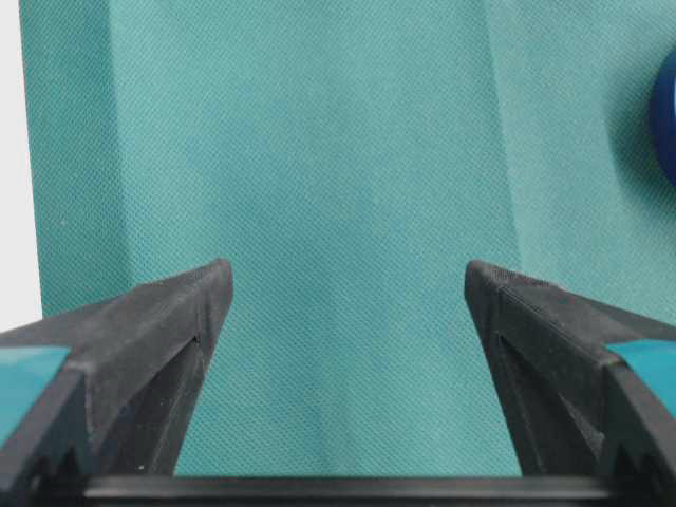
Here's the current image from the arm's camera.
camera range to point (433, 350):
21cm
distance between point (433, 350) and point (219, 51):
12cm
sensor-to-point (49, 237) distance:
22cm
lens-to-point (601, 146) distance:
21cm
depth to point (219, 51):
22cm
